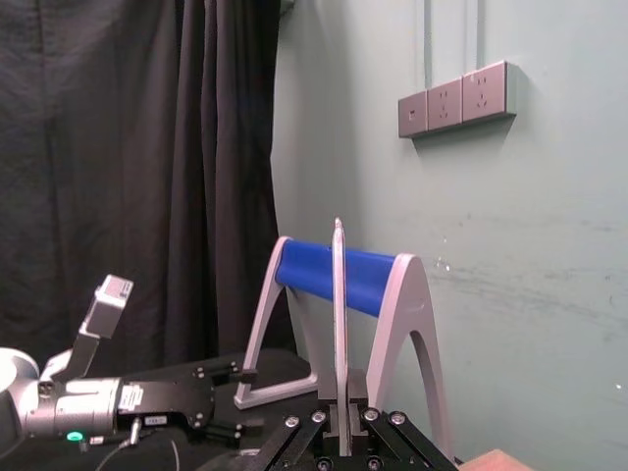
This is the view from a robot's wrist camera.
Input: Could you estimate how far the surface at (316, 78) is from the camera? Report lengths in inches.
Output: ~47.7 in
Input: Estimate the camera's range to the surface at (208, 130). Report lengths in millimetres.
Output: ~1044 mm
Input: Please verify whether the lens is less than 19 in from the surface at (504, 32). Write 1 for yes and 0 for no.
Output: 0
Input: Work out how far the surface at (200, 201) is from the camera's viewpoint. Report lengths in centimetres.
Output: ~110.4 cm
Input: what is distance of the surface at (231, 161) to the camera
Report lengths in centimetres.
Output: ~100.6 cm
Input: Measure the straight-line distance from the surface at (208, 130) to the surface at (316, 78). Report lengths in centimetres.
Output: ~39.8 cm
